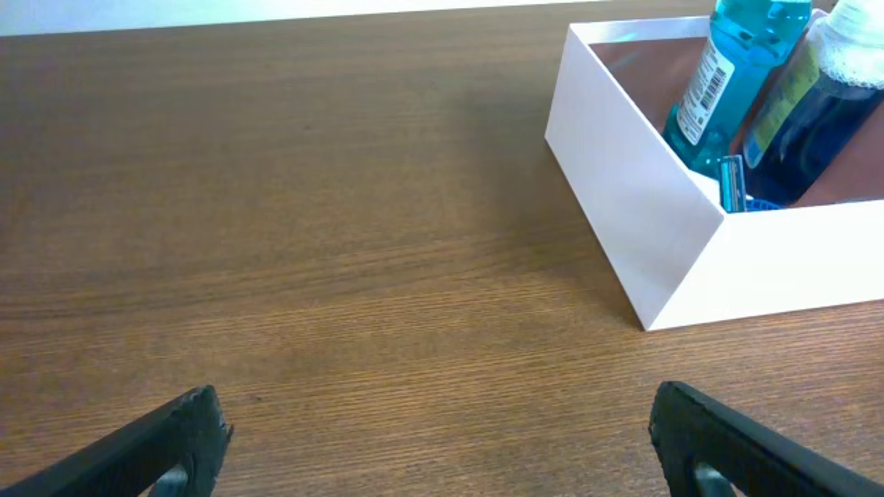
1. Q: fingertip offset to the blue bottle near (756, 28) in gripper frame? No need to be exact.
Right: 17cm, then up: 7cm, then forward: 20cm.
